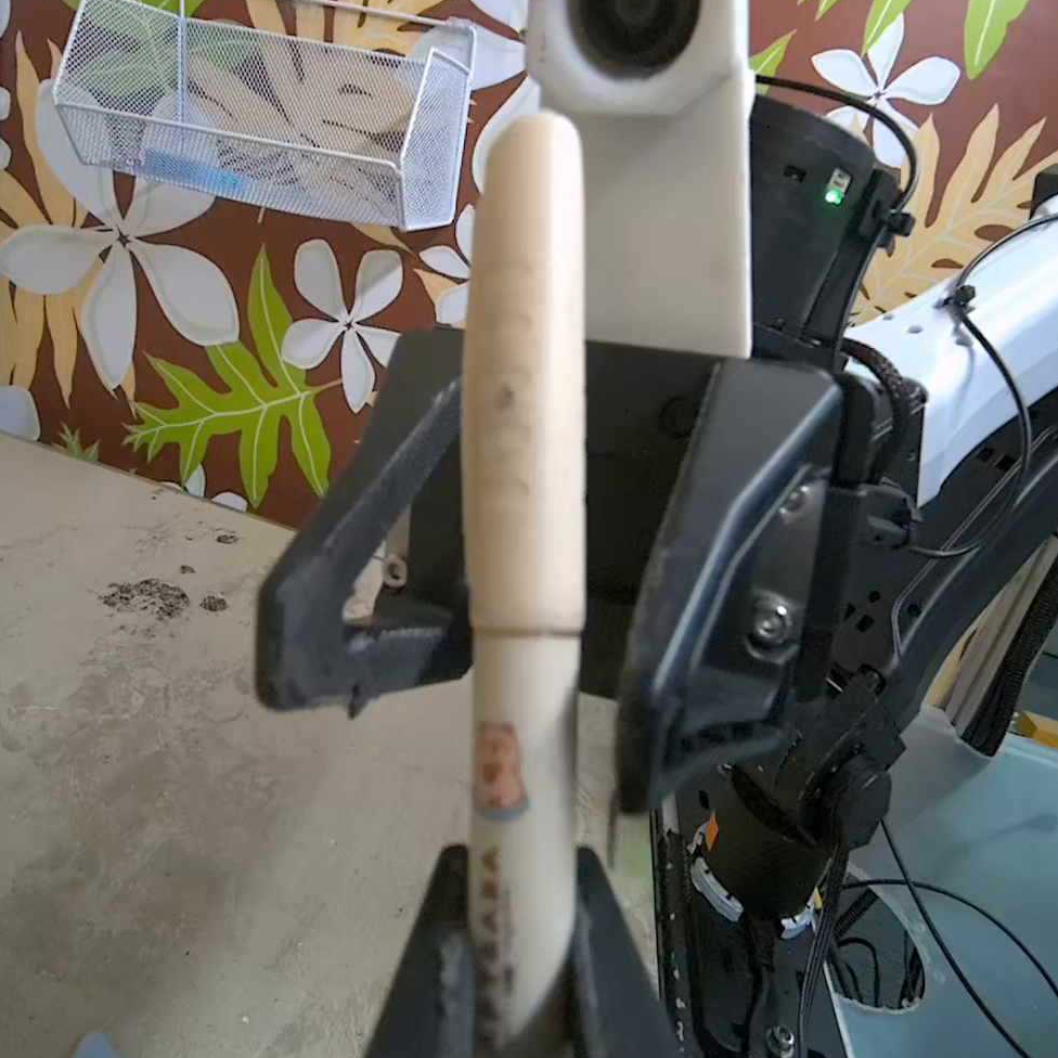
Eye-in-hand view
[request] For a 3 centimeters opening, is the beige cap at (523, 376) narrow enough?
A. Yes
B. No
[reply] A
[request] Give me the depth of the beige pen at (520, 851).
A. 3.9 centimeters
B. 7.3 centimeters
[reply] B
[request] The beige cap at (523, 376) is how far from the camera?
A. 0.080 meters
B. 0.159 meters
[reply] A
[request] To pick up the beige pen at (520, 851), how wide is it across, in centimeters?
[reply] 1.3 centimeters
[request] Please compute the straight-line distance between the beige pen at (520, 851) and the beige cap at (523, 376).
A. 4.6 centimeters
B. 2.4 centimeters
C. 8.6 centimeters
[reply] A
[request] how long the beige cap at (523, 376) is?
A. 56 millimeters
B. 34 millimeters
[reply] A
